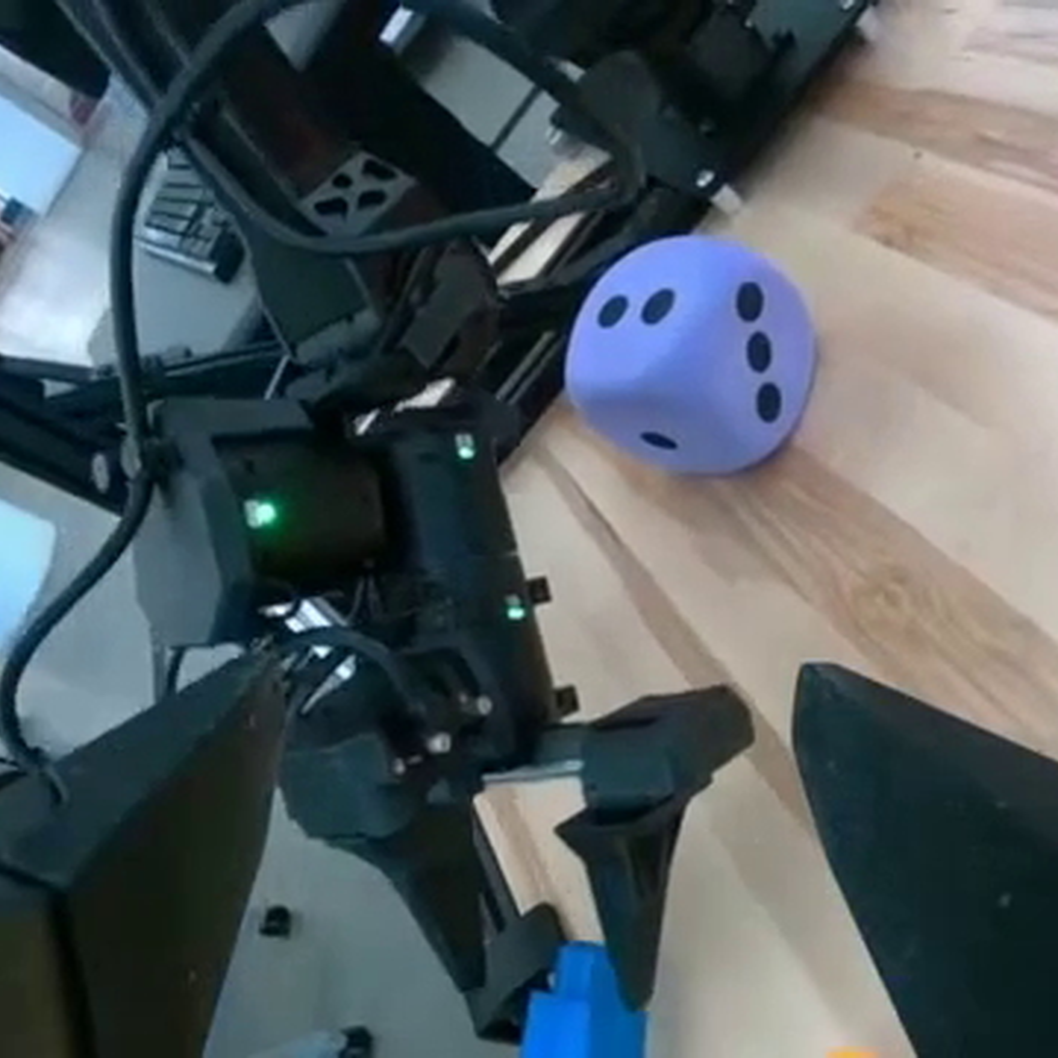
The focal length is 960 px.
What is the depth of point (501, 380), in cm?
58.5
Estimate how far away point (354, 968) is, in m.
1.764
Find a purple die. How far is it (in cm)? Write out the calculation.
Position in the image: (692, 351)
Endpoints: (584, 298), (803, 407)
Span in pixels = sqrt((803 - 584)^2 + (407 - 298)^2) = 245 px
Real span ≈ 10.7 cm
Distance from the camera = focal length * real span / span in pixels = 960 * 10.7 / 245 = 41.9 cm
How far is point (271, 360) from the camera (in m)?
0.496
